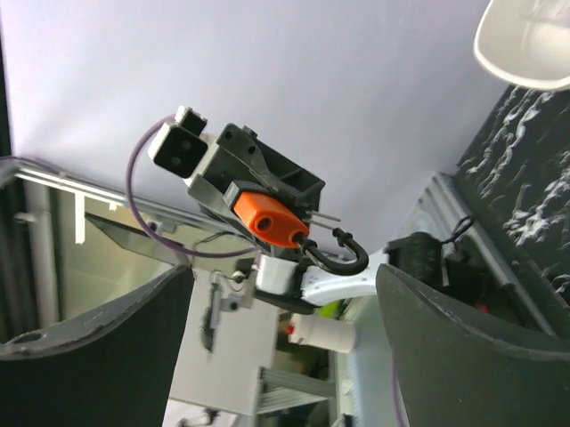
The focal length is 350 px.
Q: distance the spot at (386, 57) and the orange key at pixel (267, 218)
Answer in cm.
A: 55.4
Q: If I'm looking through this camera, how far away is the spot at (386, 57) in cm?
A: 62.9
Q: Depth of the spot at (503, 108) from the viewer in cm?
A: 59.1
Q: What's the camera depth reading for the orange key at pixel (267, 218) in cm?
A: 19.8
